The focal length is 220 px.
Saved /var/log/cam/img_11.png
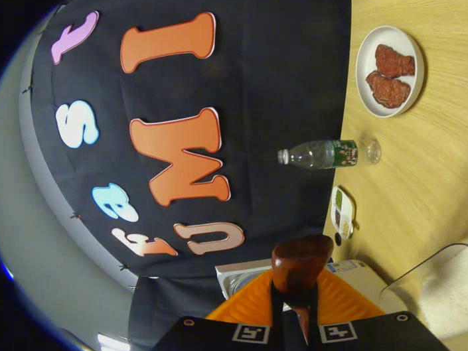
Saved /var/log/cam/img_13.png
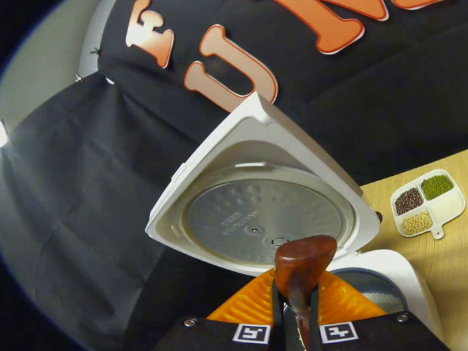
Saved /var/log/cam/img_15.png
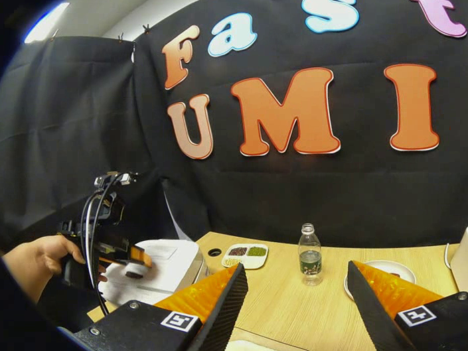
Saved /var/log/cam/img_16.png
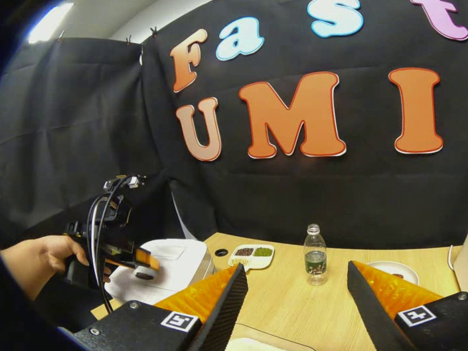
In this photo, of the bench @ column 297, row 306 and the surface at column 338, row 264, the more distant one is the surface at column 338, row 264.
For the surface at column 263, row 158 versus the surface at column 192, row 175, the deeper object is the surface at column 192, row 175.
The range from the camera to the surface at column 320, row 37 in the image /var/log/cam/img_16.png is 536 mm.
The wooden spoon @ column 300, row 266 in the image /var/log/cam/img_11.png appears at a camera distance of 88 mm.
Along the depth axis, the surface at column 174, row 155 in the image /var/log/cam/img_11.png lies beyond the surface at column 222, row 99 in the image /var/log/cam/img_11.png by 114 mm.
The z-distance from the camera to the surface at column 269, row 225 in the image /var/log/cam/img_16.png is 890 mm.
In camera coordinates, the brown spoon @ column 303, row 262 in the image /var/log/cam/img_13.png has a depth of 87 mm.
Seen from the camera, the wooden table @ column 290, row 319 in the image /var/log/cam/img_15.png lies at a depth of 409 mm.
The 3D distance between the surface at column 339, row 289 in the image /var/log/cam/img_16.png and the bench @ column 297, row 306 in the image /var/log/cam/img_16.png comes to 137 mm.
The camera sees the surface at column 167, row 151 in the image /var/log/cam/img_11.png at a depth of 700 mm.
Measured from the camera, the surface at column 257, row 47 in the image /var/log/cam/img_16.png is 665 mm away.
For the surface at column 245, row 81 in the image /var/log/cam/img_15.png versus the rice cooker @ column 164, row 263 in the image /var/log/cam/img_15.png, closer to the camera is the rice cooker @ column 164, row 263 in the image /var/log/cam/img_15.png.
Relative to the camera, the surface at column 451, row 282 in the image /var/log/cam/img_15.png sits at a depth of 272 mm.
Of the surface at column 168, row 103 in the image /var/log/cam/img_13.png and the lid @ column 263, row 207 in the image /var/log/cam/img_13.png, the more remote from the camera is the surface at column 168, row 103 in the image /var/log/cam/img_13.png.
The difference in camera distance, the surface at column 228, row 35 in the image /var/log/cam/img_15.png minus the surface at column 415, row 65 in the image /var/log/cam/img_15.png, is 295 mm.
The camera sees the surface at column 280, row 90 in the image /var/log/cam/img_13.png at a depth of 507 mm.
